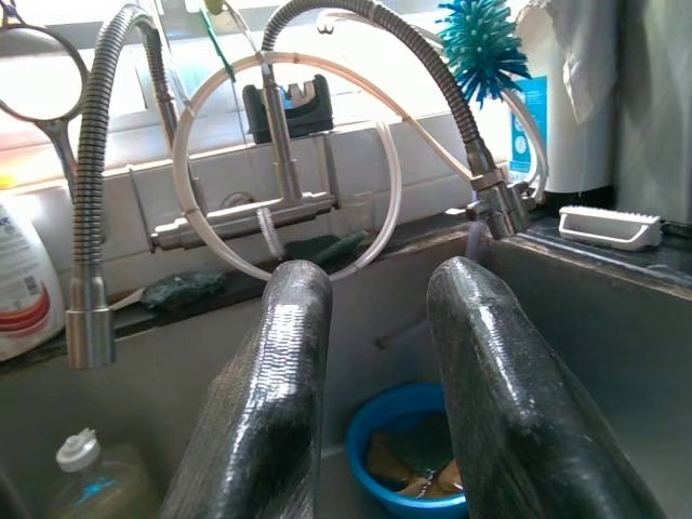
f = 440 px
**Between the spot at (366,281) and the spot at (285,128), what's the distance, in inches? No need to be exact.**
7 inches

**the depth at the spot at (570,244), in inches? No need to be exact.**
15 inches

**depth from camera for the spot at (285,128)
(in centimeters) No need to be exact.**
41 centimeters

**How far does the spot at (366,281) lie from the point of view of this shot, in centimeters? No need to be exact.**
46 centimeters

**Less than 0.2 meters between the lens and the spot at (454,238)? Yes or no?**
no

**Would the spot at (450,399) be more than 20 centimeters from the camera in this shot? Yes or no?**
no

